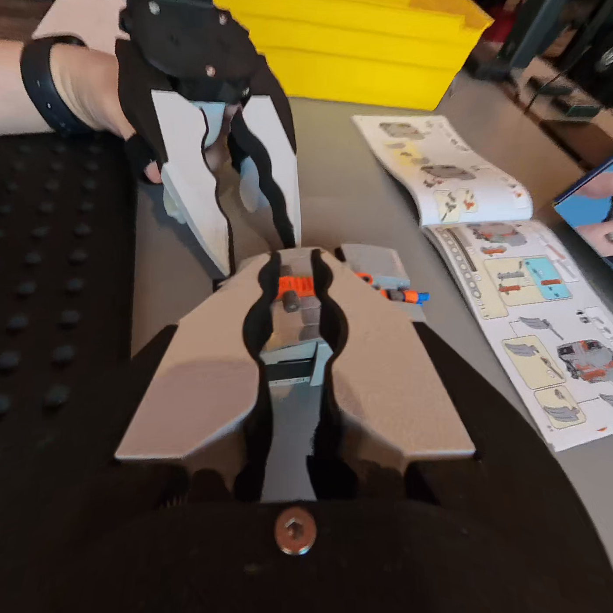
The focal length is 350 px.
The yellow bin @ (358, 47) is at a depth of 14 in.
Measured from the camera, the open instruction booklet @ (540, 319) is 11 in away.
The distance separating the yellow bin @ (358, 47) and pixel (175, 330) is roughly 16 in.
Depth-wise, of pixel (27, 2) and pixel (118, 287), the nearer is pixel (118, 287).
